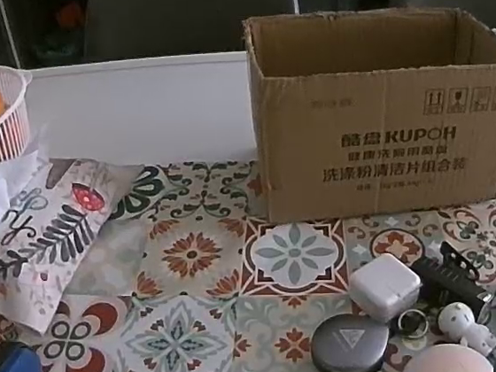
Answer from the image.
Which side of the white charger cube at (x=384, y=287), left or right in the camera view, faces away from the floral tissue pouch?
A. left
B. right
B. right
To line the white charger cube at (x=384, y=287) up horizontally with the floral tissue pouch in the image, which way should it not slide, right or left?
A. right
B. left
A. right
